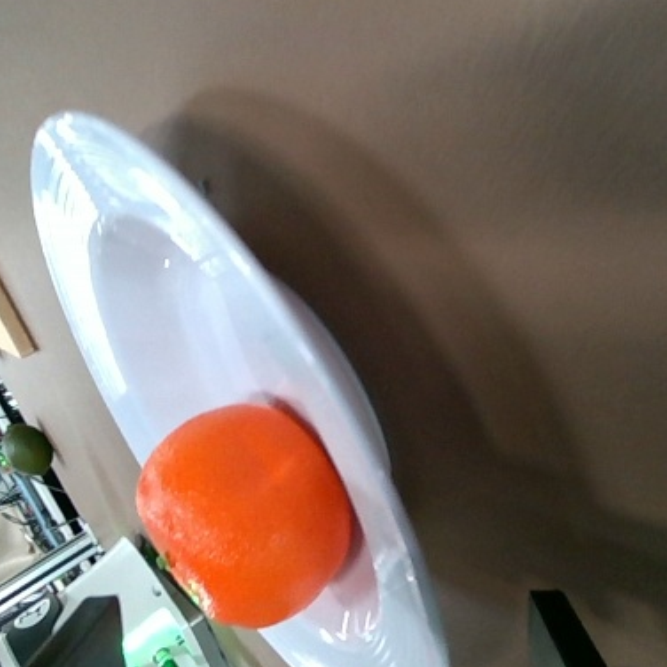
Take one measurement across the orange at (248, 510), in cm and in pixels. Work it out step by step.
True span ~ 6.9 cm
Edges: (188, 420), (309, 602)
Span in pixels = sqrt((309 - 188)**2 + (602 - 420)**2) = 219 px
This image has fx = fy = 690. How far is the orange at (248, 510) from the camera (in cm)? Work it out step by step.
Depth = focal length * true span / span in pixels = 690 * 6.9 / 219 = 21.7 cm
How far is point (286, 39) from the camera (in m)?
0.151
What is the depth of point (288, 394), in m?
0.226
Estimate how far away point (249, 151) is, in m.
0.186
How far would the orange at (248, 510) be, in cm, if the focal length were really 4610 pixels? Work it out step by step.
Depth = focal length * true span / span in pixels = 4610 * 6.9 / 219 = 145.2 cm
